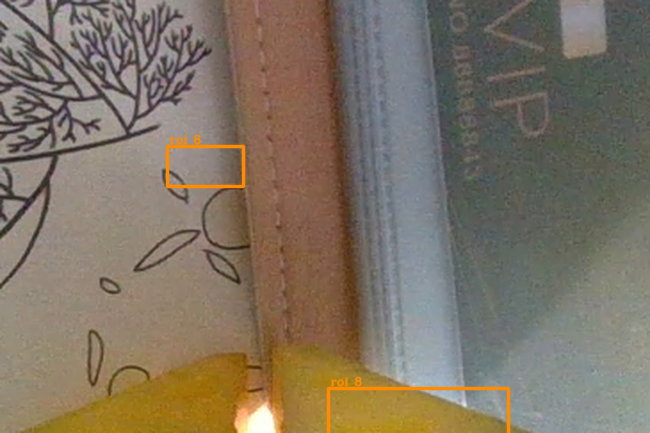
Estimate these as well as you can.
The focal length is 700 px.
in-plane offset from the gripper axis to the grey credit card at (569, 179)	4 centimetres to the right and 2 centimetres up.
